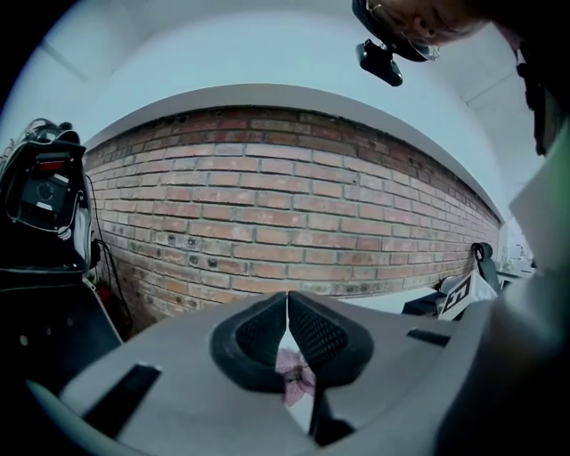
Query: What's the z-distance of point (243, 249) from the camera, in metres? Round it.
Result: 0.42
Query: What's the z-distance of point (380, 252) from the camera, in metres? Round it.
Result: 0.46
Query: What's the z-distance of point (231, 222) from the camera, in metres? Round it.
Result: 0.42
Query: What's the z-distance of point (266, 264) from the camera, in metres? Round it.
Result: 0.43
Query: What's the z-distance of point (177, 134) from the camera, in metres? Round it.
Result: 0.40
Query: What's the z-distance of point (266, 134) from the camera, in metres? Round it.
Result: 0.43
